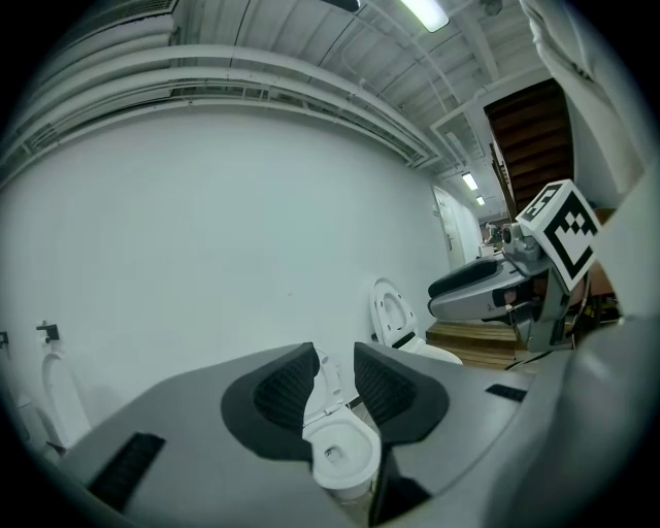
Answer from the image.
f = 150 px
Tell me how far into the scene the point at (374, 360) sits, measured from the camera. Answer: 8.8 cm.
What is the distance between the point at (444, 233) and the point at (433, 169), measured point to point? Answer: 143.3 cm.
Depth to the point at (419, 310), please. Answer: 167.8 cm.
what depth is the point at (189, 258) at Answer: 65.4 cm.
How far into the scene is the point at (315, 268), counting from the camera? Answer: 104.5 cm.
